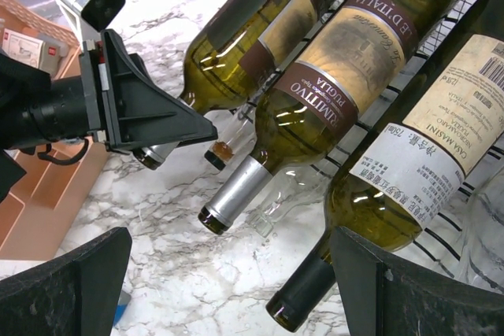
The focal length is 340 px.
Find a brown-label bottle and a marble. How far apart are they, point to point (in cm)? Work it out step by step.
Brown-label bottle: at (337, 78), depth ≈ 25.2 cm
Marble: at (195, 330), depth ≈ 42.8 cm
Offset across the image ≈ 28.9 cm
Depth offset = 42.8 − 25.2 = 17.6 cm
Distance = √(offset across the image² + depth offset²) = √(28.9² + 17.6²) = 33.8 cm
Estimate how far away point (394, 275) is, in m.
0.090
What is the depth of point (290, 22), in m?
0.295
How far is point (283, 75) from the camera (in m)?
0.272
